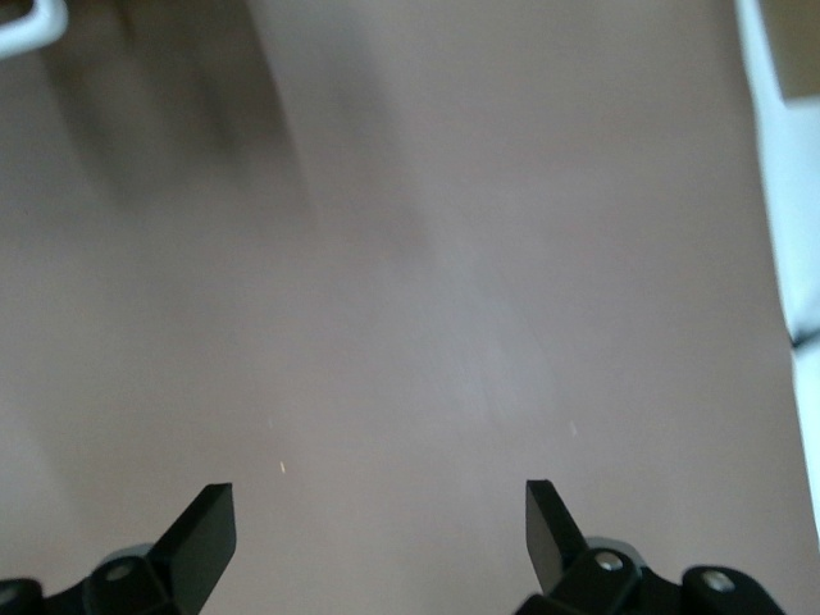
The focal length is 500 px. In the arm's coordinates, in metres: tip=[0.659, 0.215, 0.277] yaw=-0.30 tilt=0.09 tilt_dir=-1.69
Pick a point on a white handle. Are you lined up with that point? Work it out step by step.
White handle: at (41, 26)
Spot straight below the gripper: (392, 313)
Gap right in the image ≈ -0.173 m
Gap up in the image ≈ 0.185 m
Image right, in the arm's axes = (cos(yaw), sin(yaw)) = (cos(-0.30), sin(-0.30)) = (0.955, -0.296)
Image up, in the arm's axes = (-sin(yaw), cos(yaw)) = (0.296, 0.955)
Move = gap right · image right + gap up · image up = -0.173 · (0.955, -0.296) + 0.185 · (0.296, 0.955) = (-0.110, 0.228) m
Goal = tip + move = (0.659, 0.215) + (-0.110, 0.228) = (0.549, 0.443) m
Distance to move = √((-0.110)² + 0.228²) = 0.253 m
Lined up (within 0.02 m)? 0.253 ≥ 0.02, so no
